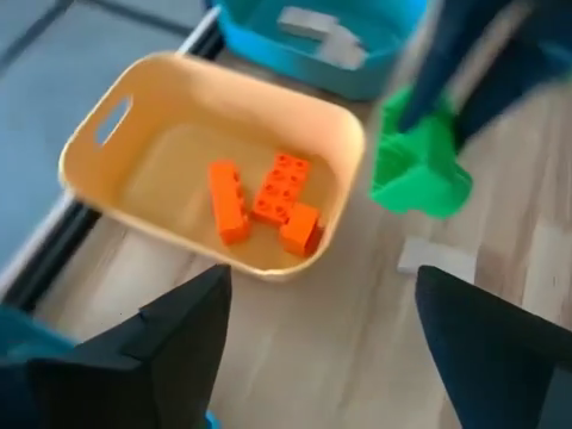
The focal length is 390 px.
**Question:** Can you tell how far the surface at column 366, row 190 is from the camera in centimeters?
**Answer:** 36.1 cm.

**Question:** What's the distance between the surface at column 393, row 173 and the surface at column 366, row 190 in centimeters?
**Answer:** 16.7 cm.

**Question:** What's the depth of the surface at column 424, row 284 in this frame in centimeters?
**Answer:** 10.0 cm.

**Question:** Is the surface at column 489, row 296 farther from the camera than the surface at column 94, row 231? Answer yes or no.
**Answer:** No.

